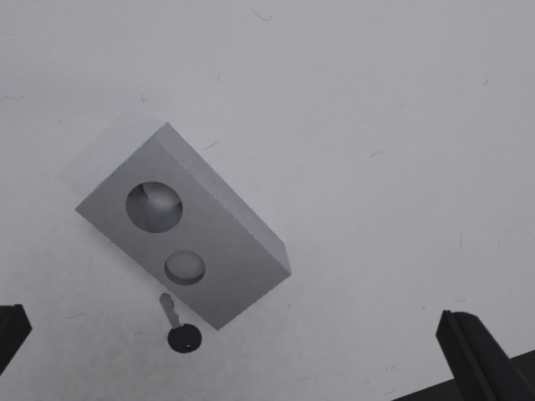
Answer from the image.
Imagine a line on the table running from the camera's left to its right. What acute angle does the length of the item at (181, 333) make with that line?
Around 64°
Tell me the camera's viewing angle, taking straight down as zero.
Around 22°
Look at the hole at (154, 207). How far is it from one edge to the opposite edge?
Around 1 inch
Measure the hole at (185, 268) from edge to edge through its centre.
Around 1 inch
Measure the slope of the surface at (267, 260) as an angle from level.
Around 0°
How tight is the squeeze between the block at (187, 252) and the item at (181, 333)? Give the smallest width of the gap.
Around 1 inch
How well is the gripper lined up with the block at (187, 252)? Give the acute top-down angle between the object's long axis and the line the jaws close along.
Around 50°
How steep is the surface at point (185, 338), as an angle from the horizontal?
Around 0°
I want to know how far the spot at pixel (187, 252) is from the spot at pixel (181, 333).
Around 3 inches
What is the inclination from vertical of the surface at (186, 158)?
Around 0°
